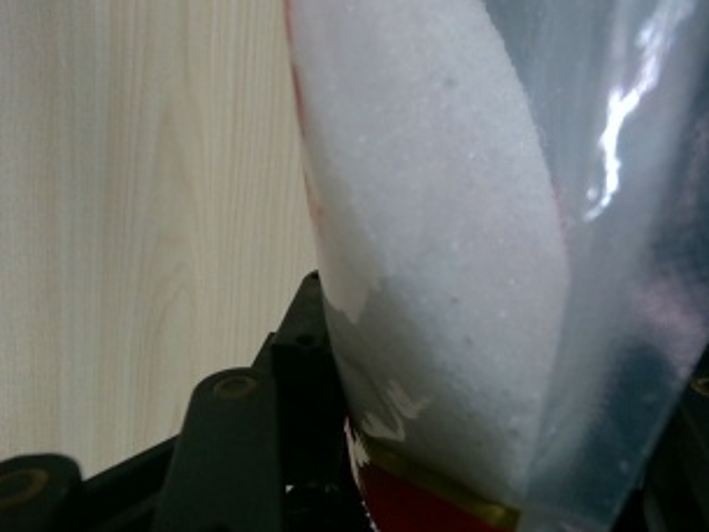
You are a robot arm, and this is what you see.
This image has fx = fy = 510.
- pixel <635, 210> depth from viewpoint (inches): 2.3
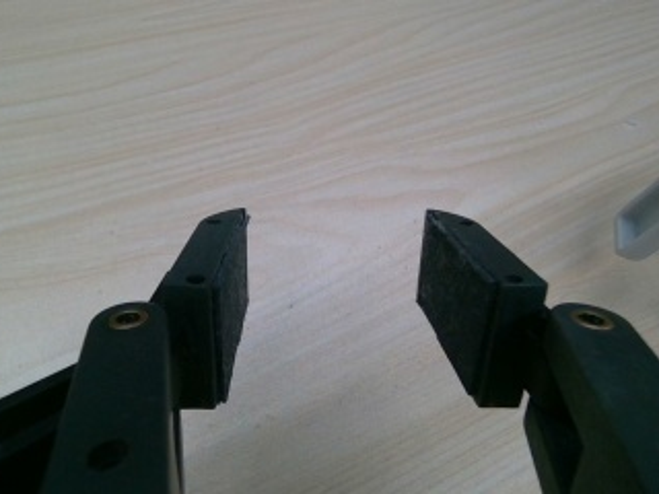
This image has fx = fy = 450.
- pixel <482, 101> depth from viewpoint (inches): 9.6
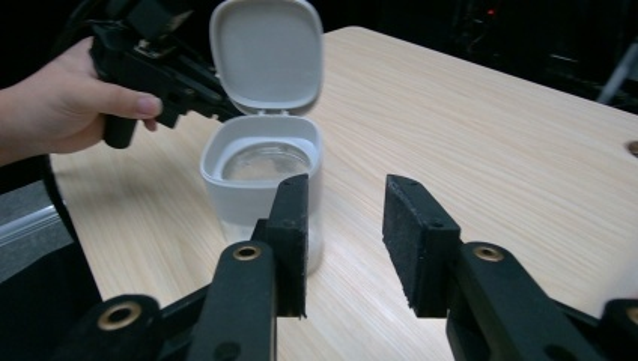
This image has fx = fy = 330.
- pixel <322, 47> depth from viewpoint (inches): 8.7
